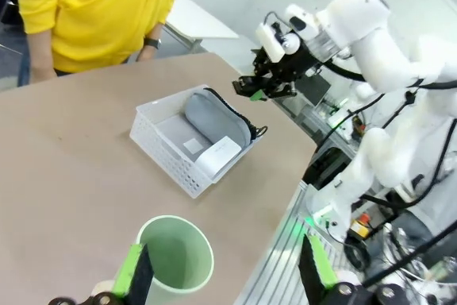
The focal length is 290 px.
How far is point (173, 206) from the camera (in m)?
0.537
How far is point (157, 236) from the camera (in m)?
0.329
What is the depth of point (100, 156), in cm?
52.2
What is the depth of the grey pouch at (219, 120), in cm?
71.5
